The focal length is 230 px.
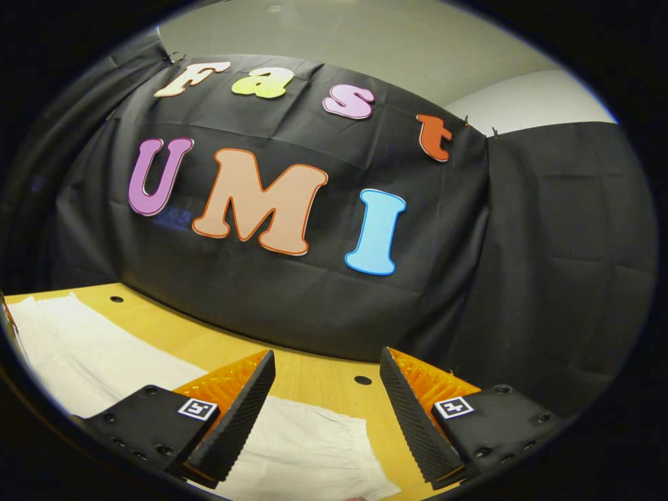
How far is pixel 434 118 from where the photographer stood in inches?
32.61

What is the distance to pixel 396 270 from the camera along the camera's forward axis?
70.3 cm

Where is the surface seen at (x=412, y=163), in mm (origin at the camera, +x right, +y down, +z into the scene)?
(304, -377, 761)

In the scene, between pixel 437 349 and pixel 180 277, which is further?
pixel 437 349

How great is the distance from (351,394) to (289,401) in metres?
0.167

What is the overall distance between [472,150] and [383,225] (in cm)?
83.4

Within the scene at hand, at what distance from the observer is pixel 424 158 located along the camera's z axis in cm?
78.8

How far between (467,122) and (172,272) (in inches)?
65.85

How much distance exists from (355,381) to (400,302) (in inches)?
12.67

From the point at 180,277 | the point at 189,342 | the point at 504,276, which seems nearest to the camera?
the point at 189,342

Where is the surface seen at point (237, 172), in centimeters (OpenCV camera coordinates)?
(-27.7, -25.8, 57.1)

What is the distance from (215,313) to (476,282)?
1.024 meters

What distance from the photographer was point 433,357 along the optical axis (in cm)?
76.3

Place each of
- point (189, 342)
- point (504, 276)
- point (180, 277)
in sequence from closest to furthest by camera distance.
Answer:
point (189, 342) → point (180, 277) → point (504, 276)

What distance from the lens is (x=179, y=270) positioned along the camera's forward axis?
577mm

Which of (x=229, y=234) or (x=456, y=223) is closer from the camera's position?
(x=229, y=234)

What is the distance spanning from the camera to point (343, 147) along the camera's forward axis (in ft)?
2.168

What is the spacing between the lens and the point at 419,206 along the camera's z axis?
749mm

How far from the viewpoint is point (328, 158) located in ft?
2.111

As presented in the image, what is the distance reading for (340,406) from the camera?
388mm

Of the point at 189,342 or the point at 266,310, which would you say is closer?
the point at 189,342

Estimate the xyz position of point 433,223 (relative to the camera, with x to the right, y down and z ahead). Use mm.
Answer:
(372, -115, 771)

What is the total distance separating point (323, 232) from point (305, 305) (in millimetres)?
251
